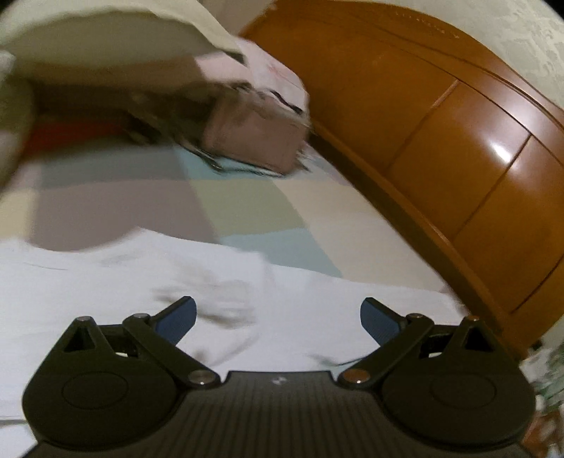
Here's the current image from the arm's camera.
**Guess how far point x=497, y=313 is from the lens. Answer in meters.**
The camera is 0.441 meters from point x=497, y=313.

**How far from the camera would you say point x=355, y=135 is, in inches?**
About 28.2 inches from the camera.

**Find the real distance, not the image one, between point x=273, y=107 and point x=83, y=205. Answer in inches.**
approx 14.8 inches

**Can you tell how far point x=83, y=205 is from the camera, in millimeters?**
246 millimeters from the camera.

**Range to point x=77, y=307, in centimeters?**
Close to 16.8 centimeters.

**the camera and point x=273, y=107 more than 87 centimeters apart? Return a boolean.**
false

